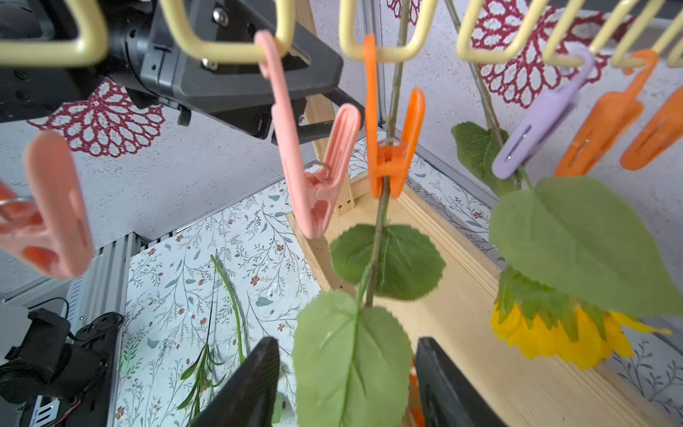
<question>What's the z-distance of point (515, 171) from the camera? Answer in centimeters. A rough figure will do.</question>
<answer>I'd estimate 18 centimeters.</answer>
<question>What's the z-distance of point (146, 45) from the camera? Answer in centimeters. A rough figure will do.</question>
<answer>I'd estimate 16 centimeters.</answer>
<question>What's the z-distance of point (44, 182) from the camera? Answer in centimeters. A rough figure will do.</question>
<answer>I'd estimate 8 centimeters.</answer>
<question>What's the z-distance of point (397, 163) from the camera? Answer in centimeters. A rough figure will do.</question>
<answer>I'd estimate 10 centimeters.</answer>
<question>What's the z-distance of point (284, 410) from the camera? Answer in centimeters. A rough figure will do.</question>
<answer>I'd estimate 36 centimeters.</answer>
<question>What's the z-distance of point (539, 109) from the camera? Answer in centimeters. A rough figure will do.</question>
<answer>I'd estimate 15 centimeters.</answer>
